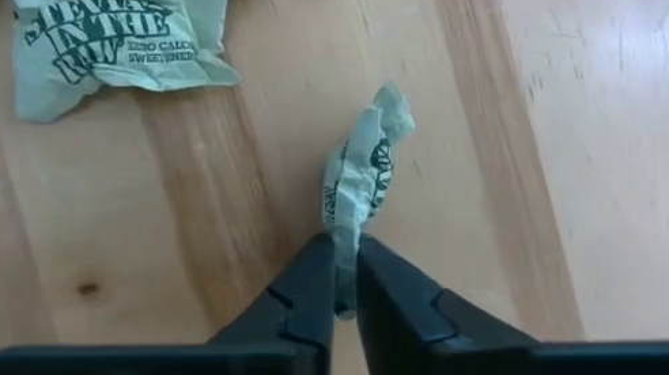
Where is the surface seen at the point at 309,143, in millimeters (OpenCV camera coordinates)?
(-6, -11, 110)

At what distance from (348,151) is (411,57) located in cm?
3.5

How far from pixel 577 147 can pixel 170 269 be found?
0.113m

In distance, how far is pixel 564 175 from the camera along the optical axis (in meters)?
0.126

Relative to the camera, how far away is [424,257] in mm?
116

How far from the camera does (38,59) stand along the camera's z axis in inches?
3.43

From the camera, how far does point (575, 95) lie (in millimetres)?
127

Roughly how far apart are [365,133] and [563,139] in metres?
0.062

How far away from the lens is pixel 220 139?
105 mm

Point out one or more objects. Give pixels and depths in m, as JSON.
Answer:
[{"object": "sachets", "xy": [124, 41], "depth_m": 0.089}]

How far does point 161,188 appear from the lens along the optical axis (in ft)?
0.334

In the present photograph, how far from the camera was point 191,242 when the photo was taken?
0.103 metres

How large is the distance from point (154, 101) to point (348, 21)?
0.170 ft

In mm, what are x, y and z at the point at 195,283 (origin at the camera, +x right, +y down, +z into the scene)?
(-33, 23, 103)

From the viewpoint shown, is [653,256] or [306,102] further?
[653,256]

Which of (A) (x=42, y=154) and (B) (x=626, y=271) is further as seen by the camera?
(B) (x=626, y=271)

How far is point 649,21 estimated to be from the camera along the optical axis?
0.434 ft
